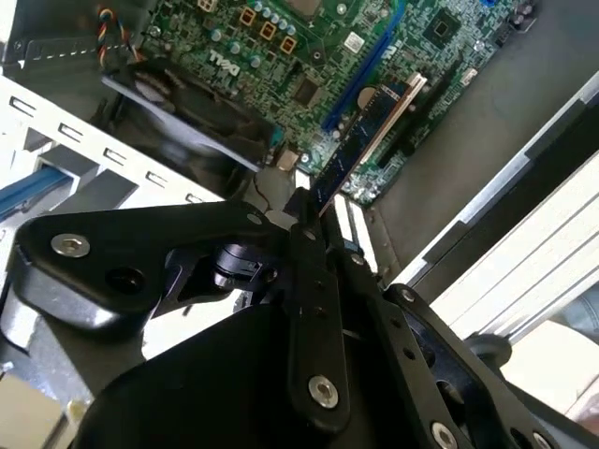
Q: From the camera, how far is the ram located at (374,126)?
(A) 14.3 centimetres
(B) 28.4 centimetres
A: A
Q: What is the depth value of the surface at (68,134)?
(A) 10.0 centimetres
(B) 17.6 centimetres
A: B
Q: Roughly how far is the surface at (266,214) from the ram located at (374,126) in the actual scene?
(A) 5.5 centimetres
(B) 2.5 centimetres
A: A
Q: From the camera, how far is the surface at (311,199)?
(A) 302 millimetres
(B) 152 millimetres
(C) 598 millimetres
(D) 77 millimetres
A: B
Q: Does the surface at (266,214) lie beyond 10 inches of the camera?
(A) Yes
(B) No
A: B
